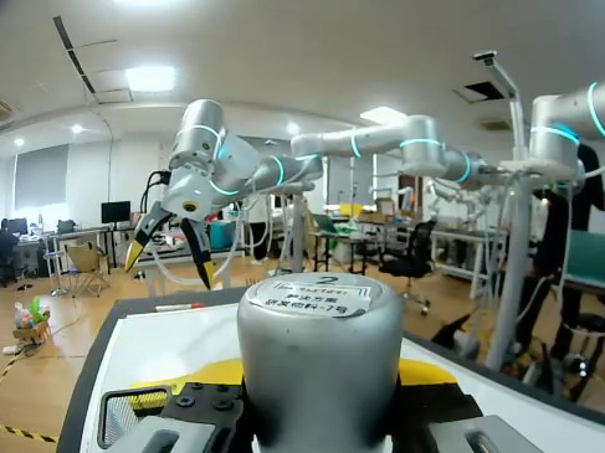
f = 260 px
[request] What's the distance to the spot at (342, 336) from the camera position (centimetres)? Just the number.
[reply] 5.9
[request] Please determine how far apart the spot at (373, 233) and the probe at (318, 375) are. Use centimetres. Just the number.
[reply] 262.5
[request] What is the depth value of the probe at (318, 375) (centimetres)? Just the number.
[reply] 5.9
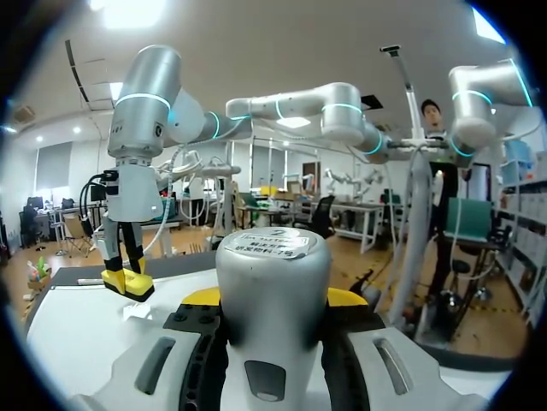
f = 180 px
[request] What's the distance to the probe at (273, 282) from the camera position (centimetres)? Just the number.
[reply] 6.1
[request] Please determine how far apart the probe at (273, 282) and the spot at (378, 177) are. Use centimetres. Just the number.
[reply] 349.3
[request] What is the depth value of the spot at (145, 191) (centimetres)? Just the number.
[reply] 20.6
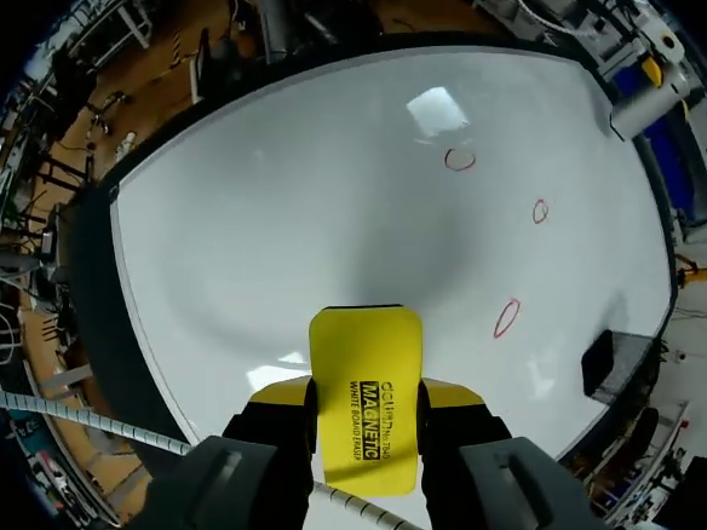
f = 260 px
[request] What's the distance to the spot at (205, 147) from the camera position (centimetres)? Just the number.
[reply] 21.0
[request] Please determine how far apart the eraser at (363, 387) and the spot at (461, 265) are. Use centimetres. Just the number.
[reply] 15.4
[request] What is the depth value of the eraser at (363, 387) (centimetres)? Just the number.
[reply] 9.1
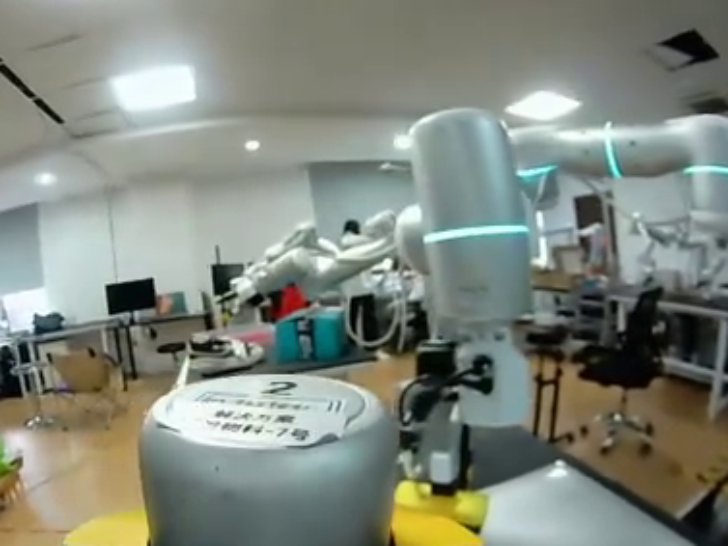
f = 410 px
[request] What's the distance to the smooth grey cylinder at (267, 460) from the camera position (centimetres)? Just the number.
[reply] 5.7
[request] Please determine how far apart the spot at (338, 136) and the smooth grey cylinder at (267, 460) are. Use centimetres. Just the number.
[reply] 457.9
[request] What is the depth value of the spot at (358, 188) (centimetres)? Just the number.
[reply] 522.1
